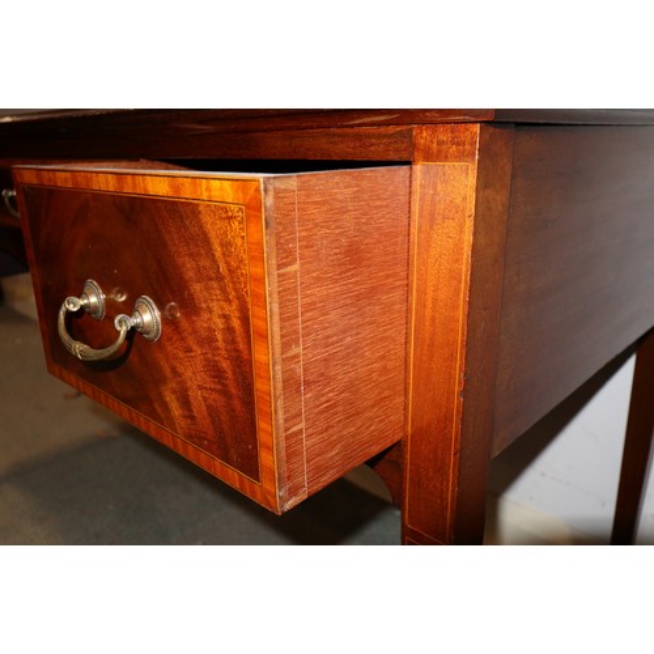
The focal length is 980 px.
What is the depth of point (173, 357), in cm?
67.6
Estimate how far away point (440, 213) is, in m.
0.638
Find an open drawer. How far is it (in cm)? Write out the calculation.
Location: (229, 310)
Opposite edges: (25, 224), (402, 385)
Size in the image = √((402 − 25)² + (385 − 224)²) = 410 px
True size ≈ 27.0 cm
Depth = focal length × true size ÷ size in the image = 980 × 27.0 ÷ 410 = 64.5 cm
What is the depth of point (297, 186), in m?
0.582
